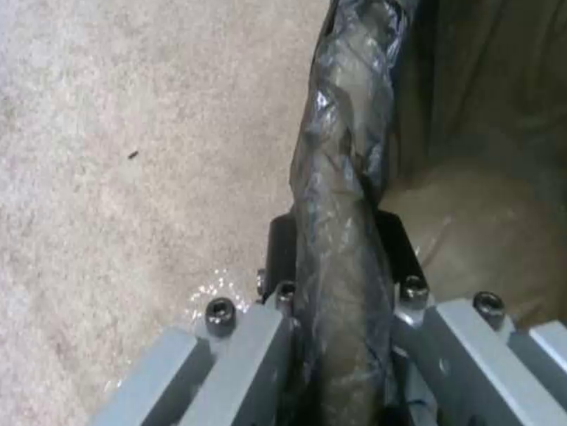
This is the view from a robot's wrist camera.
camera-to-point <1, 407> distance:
270mm.
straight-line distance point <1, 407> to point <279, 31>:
365mm.
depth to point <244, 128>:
352mm.
